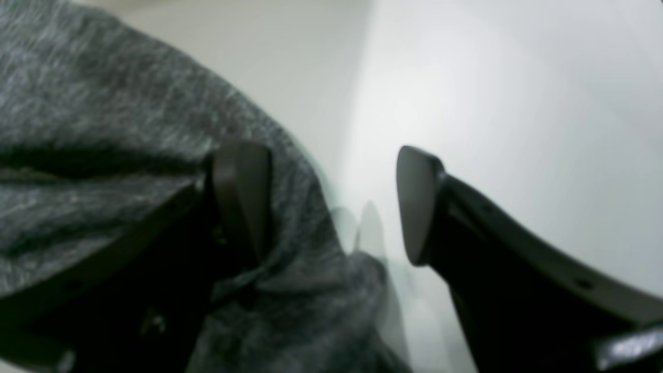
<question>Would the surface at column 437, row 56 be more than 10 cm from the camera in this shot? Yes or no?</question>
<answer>Yes.</answer>
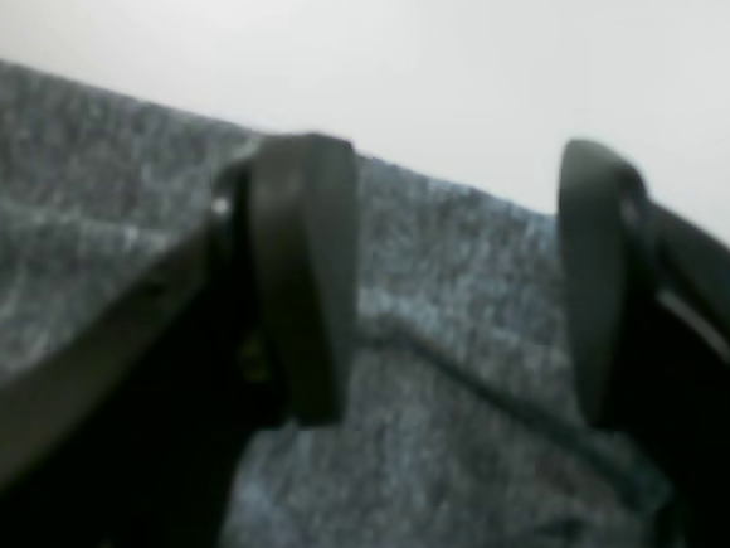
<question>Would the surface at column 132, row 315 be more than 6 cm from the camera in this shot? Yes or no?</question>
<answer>Yes.</answer>
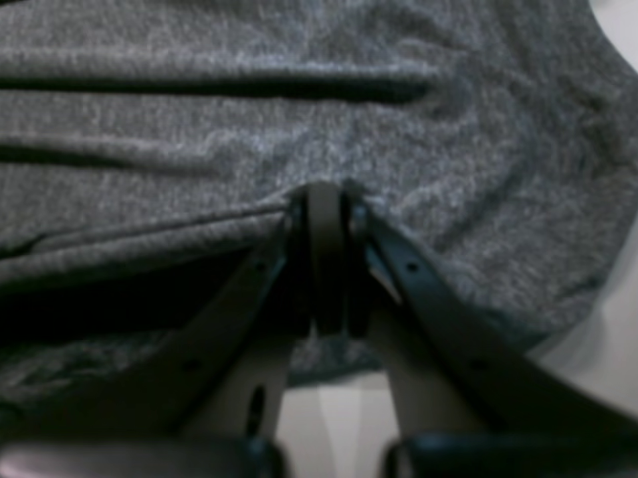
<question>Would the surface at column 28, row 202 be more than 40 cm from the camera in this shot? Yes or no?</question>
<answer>No.</answer>
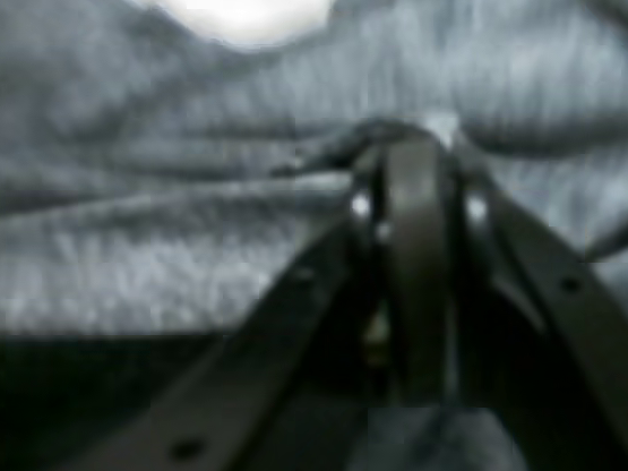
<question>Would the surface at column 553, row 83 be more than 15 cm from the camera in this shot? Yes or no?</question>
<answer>Yes.</answer>
